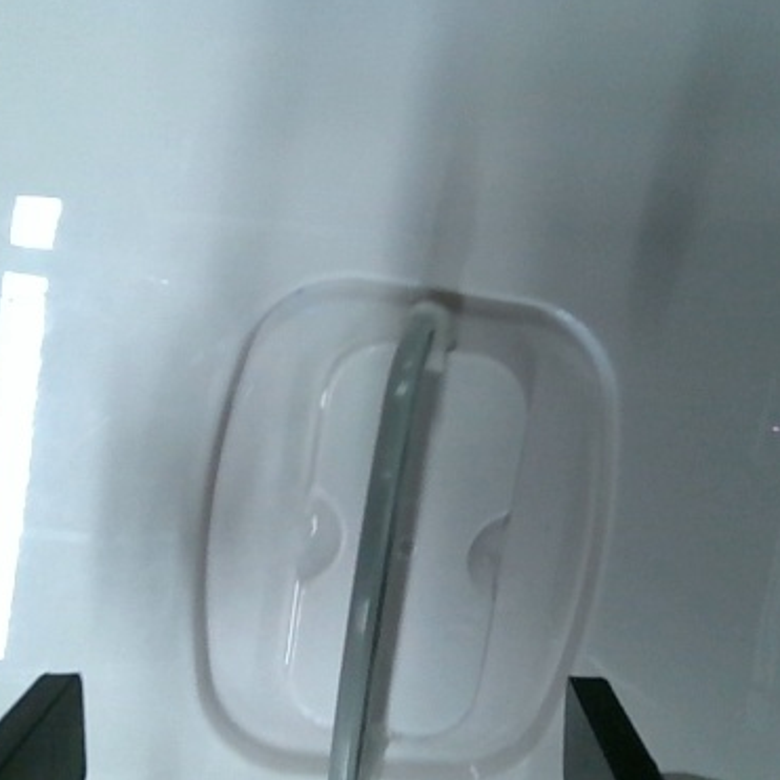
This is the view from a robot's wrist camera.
1. Gripper-frame vertical error to the lid handle?
up 0.7 cm
2. In image terms, is the lid handle left of the end effector?
no
3. How far is the lid handle beyond where the jaws currently end, along the gripper axis?
4.2 cm
